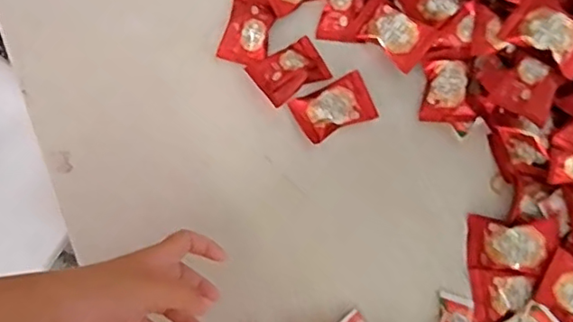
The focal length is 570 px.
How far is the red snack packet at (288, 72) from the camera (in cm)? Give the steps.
Endpoints: (259, 89), (319, 54)
Actual span ≈ 7.2 cm
Span in pixels = √((319 − 259)² + (89 − 54)²) = 69 px
Depth = focal length × actual span ÷ span in pixels = 570 × 7.2 ÷ 69 = 59.5 cm
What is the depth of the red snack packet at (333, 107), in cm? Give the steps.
Endpoints: (299, 126), (369, 92)
Actual span ≈ 8.0 cm
Span in pixels = √((369 − 299)² + (126 − 92)²) = 78 px
Depth = focal length × actual span ÷ span in pixels = 570 × 8.0 ÷ 78 = 58.5 cm
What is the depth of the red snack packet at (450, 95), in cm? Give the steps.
Endpoints: (449, 59), (449, 123)
Actual span ≈ 6.6 cm
Span in pixels = 123 − 59 = 64 px
Depth = focal length × actual span ÷ span in pixels = 570 × 6.6 ÷ 64 = 58.8 cm
